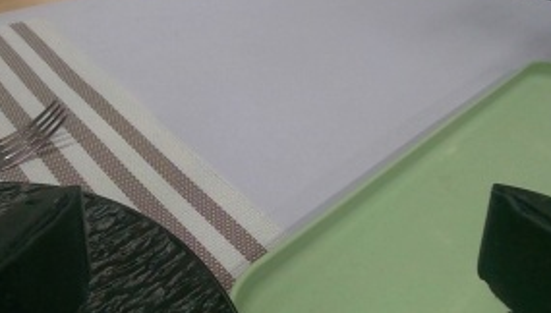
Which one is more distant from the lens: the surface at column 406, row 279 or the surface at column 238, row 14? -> The surface at column 238, row 14.
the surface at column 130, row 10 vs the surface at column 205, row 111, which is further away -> The surface at column 130, row 10.
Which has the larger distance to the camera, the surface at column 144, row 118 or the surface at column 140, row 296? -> The surface at column 144, row 118.
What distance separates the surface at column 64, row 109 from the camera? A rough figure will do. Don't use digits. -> Twenty-six centimetres.
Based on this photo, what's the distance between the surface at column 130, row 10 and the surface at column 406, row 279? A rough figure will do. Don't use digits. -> Thirty-two centimetres.
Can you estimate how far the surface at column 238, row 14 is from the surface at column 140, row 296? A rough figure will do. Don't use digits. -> Thirty-one centimetres.
